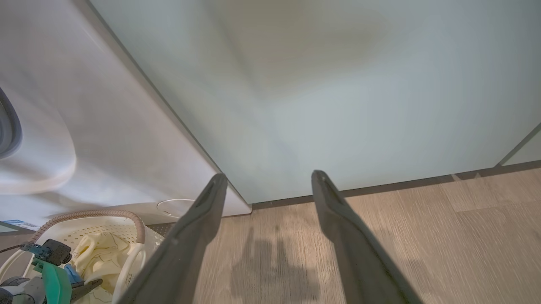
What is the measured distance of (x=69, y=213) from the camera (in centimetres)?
40.5

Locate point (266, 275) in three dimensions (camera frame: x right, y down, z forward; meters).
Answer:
(-0.003, 0.230, 0.379)

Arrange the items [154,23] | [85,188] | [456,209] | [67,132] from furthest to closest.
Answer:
[456,209]
[85,188]
[67,132]
[154,23]

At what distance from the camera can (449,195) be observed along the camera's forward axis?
0.386m

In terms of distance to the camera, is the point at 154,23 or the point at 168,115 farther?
the point at 168,115

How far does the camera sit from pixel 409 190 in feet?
1.348

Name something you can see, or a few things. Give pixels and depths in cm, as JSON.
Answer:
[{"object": "washing machine", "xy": [106, 139], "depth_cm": 22.6}, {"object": "pale green cabinet", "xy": [338, 92], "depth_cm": 18.8}]

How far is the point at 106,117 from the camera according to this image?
0.656 feet

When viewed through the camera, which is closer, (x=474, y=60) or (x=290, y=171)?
(x=474, y=60)

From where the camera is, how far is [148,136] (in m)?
0.224

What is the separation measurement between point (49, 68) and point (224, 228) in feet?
1.278

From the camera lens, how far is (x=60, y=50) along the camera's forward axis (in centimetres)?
14.5

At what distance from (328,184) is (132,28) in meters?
0.162

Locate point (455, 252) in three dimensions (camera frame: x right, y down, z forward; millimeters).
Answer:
(313, 170, 329)

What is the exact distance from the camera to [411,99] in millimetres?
198

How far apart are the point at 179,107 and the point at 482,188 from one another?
1.770ft

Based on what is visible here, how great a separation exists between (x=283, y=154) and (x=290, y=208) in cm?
21.9

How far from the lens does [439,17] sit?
139mm
